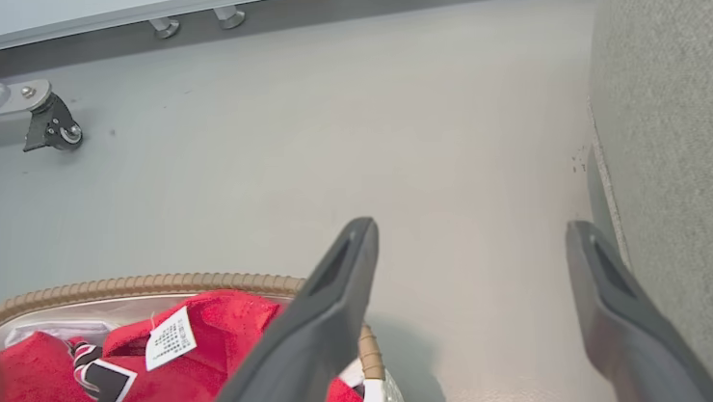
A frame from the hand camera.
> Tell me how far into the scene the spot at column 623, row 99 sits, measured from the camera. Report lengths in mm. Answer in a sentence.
The z-distance from the camera to the spot at column 623, row 99 is 223 mm.
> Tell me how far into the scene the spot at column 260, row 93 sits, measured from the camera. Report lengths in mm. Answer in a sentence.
The z-distance from the camera to the spot at column 260, row 93 is 658 mm.
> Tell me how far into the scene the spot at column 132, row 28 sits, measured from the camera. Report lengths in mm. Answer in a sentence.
The z-distance from the camera to the spot at column 132, row 28 is 843 mm.
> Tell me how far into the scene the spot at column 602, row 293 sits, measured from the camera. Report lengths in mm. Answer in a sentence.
The z-distance from the camera to the spot at column 602, row 293 is 77 mm.
